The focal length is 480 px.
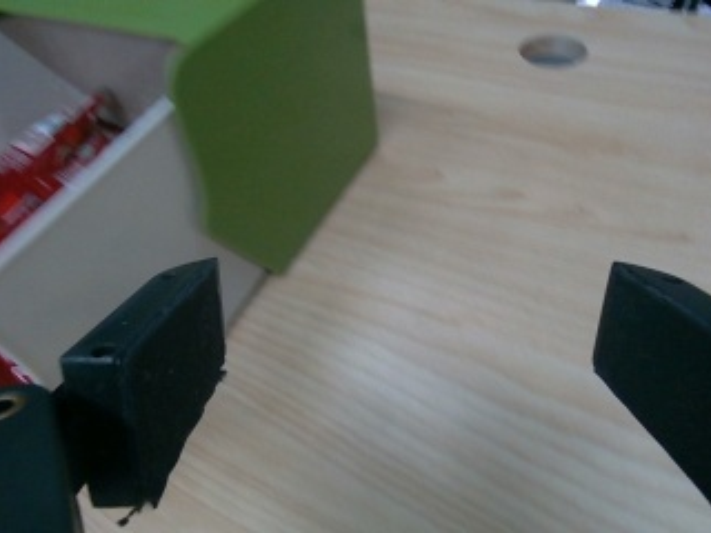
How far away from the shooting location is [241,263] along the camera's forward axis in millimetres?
232

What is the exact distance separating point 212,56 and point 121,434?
0.142 meters

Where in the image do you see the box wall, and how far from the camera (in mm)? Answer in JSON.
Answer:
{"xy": [103, 256], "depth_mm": 158}

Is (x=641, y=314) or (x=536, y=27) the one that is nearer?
(x=641, y=314)

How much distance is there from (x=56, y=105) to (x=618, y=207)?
0.999 feet

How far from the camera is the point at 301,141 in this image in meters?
0.234

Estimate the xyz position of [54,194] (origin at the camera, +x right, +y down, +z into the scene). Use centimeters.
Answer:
(-12.9, -3.1, 20.8)

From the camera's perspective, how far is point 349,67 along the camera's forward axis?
252mm

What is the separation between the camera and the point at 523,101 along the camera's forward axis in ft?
1.082

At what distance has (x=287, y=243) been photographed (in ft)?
0.827

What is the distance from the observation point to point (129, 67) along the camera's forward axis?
0.230 m

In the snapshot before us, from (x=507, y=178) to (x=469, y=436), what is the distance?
15.6 centimetres

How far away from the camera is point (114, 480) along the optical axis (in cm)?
6.7

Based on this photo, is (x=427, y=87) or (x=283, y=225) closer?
(x=283, y=225)

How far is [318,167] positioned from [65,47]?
13.6 centimetres

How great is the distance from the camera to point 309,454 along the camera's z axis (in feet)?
0.653

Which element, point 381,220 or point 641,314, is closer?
point 641,314

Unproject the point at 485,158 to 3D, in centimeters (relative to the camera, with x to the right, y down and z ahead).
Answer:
(8.1, -6.7, 29.8)
